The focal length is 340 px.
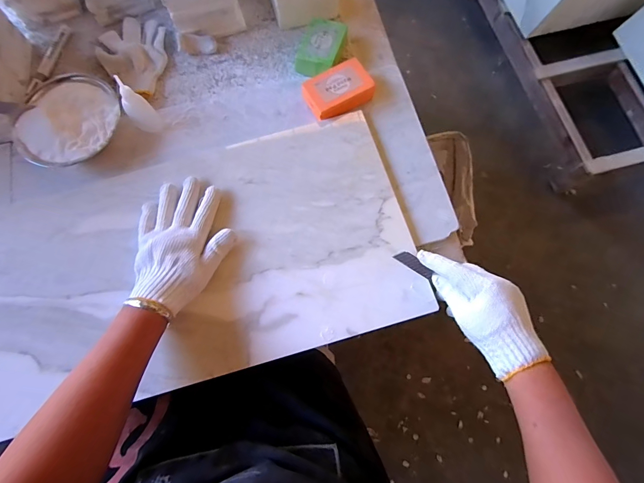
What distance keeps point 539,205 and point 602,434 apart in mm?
837

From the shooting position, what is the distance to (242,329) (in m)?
0.423

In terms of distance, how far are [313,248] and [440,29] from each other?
5.871 feet

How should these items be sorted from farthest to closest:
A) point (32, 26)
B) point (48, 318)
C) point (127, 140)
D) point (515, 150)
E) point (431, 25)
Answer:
point (431, 25), point (515, 150), point (32, 26), point (127, 140), point (48, 318)

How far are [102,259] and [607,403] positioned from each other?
5.193 feet

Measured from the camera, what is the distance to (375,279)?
44.4cm

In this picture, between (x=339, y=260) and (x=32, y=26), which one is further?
(x=32, y=26)

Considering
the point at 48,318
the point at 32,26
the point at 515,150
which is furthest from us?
the point at 515,150

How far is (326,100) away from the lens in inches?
19.65

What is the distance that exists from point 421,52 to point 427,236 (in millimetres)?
1532

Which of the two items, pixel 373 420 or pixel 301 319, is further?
pixel 373 420

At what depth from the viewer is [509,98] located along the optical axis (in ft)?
4.964

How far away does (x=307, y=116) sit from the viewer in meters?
0.528

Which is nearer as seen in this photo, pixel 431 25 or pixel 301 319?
pixel 301 319

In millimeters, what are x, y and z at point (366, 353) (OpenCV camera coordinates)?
(152, 391, 1182)

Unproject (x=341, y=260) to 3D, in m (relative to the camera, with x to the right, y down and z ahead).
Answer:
(0.025, 0.025, 0.449)

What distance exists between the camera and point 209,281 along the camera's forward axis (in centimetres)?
42.7

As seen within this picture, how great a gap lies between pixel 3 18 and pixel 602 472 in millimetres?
968

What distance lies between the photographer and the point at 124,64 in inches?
21.09

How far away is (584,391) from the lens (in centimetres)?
124.2

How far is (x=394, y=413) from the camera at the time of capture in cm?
118.4

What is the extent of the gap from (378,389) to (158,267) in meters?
1.000

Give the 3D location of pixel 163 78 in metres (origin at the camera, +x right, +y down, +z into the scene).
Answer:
(-0.263, -0.269, 0.552)
